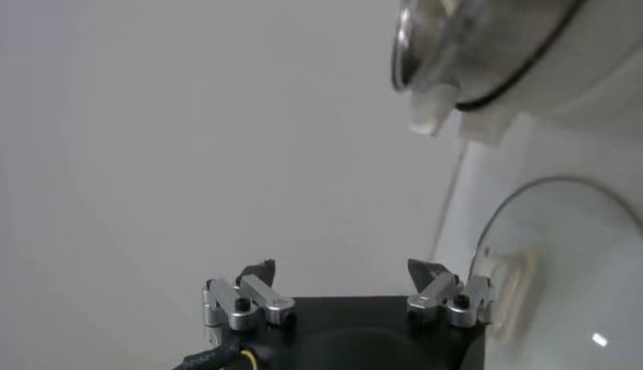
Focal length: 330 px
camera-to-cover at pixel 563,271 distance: 0.347 m
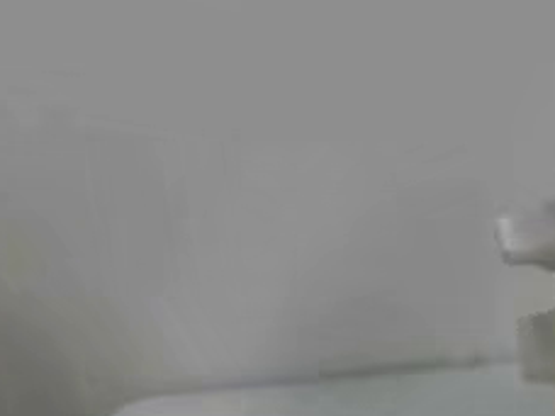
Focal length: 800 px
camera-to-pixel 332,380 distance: 0.738 m
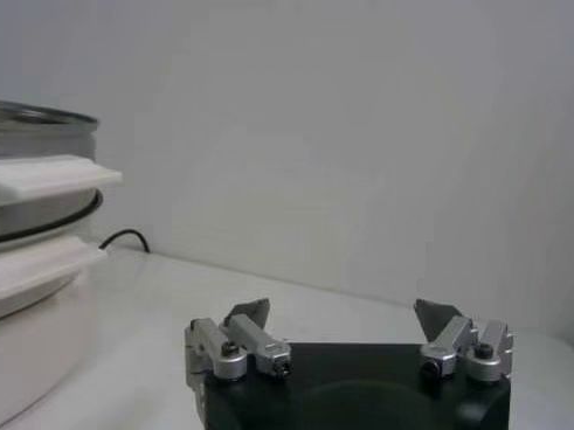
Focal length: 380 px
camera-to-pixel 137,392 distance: 0.348 m
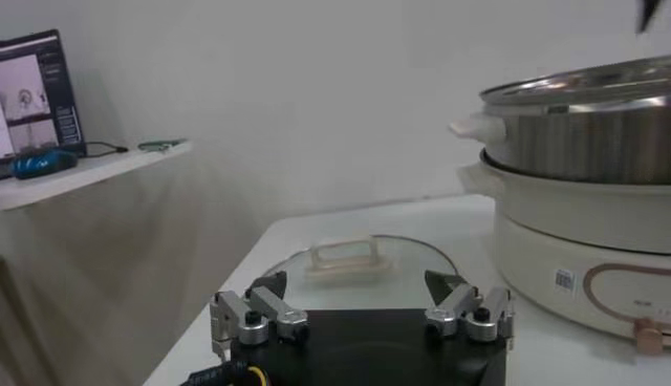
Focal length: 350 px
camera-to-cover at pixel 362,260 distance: 0.455 m
